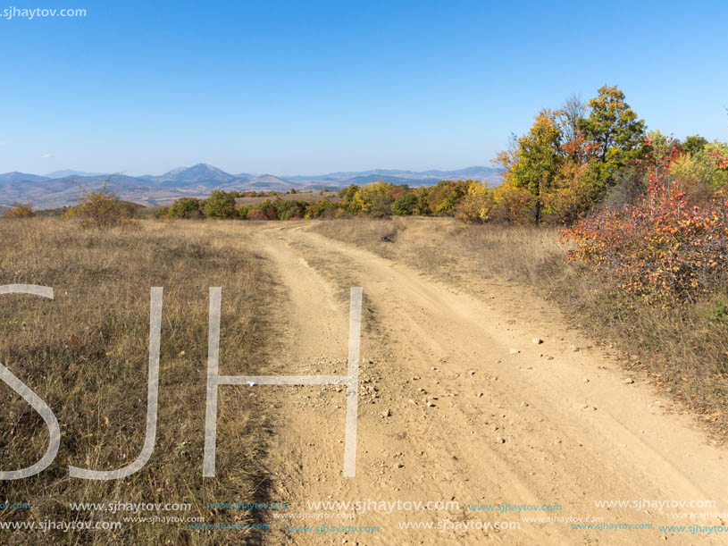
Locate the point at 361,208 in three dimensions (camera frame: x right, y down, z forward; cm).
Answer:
(-30, -695, 4422)

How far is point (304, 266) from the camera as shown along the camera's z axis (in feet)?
46.8

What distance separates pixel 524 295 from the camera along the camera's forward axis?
30.5 ft

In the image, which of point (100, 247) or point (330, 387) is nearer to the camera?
point (330, 387)

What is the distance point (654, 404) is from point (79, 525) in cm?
563

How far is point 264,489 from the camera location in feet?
11.5

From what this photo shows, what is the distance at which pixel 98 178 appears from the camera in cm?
2420

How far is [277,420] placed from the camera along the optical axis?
4.54 m

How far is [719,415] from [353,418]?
3828mm

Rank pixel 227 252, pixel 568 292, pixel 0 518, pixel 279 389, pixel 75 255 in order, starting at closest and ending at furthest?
pixel 0 518 → pixel 279 389 → pixel 568 292 → pixel 75 255 → pixel 227 252

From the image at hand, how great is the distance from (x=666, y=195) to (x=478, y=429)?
27.5 ft

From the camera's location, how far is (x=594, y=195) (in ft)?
70.2

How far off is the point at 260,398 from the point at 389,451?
1.81 m

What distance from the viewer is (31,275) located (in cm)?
857

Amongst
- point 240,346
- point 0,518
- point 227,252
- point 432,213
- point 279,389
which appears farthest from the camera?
point 432,213

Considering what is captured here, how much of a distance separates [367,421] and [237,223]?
33.1 meters

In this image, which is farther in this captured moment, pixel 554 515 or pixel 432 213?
pixel 432 213

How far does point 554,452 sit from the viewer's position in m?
3.95

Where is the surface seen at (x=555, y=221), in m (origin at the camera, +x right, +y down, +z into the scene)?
(11.03, -2.99, 23.59)

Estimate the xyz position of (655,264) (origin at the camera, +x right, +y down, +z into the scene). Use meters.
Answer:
(5.15, -0.14, 7.22)

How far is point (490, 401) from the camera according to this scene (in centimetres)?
494

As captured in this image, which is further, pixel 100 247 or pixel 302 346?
pixel 100 247

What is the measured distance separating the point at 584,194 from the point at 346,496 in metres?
21.7
